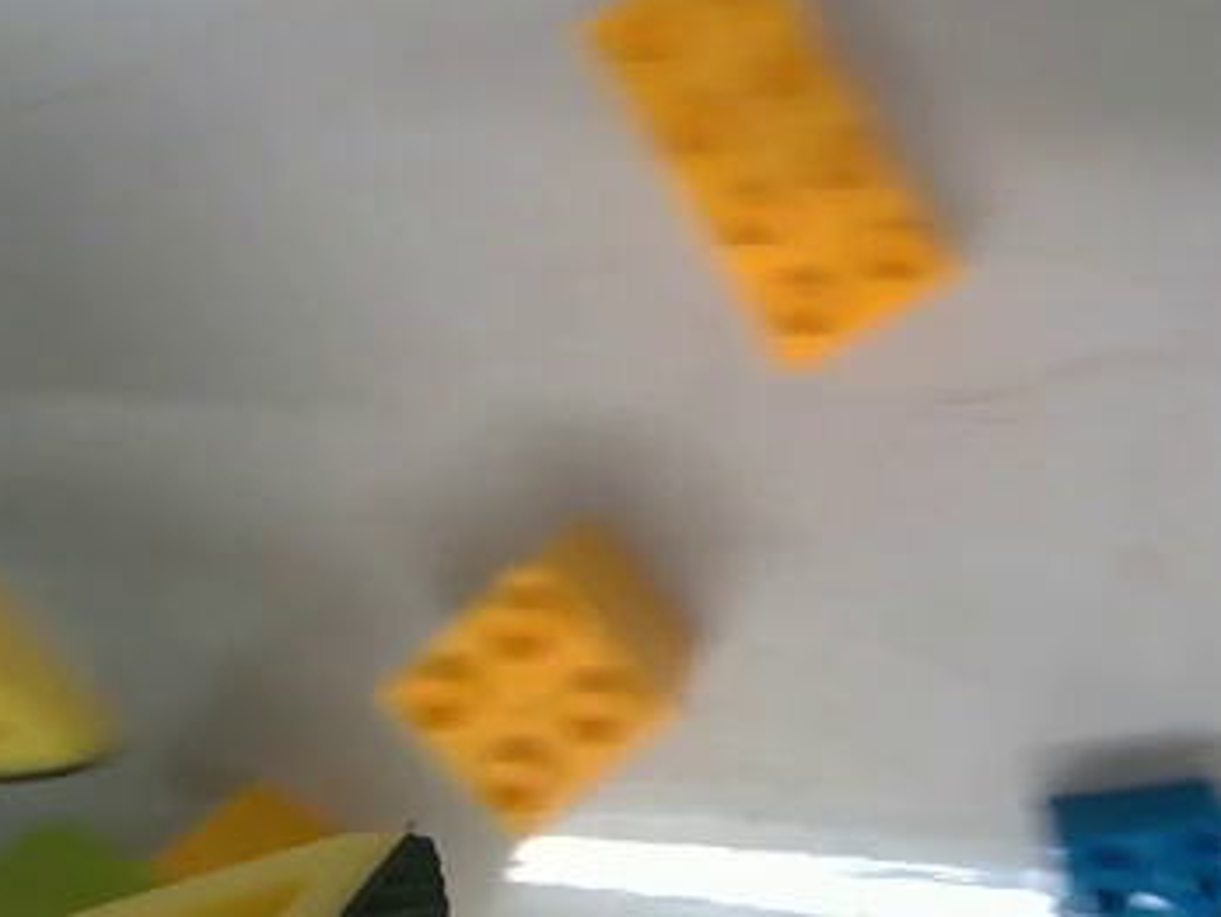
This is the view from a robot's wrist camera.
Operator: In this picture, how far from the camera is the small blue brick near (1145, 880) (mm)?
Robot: 219 mm
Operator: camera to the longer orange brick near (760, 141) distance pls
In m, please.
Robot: 0.212 m
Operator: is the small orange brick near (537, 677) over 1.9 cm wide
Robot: yep
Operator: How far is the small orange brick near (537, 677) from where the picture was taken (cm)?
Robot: 20.1 cm
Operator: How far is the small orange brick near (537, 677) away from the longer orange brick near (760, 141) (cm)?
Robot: 8.7 cm
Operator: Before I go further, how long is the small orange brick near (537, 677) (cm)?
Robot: 4.7 cm
